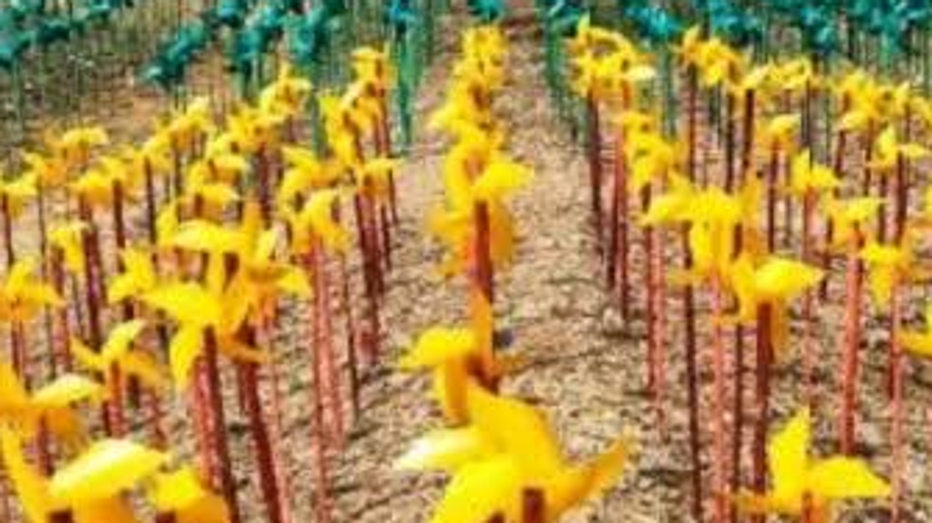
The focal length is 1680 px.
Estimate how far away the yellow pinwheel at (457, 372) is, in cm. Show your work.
Opposite edges: (410, 344), (466, 419)
Actual size ≈ 17.3 cm
Size in pixels = √((466 − 410)² + (419 − 344)²) = 94 px
Depth = focal length × actual size / size in pixels = 1680 × 17.3 / 94 = 309.2 cm
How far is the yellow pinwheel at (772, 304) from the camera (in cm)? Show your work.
Opposite edges: (816, 267), (768, 351)
Actual size ≈ 24.3 cm
Size in pixels = √((816 − 768)² + (351 − 267)²) = 97 px
Depth = focal length × actual size / size in pixels = 1680 × 24.3 / 97 = 420.9 cm
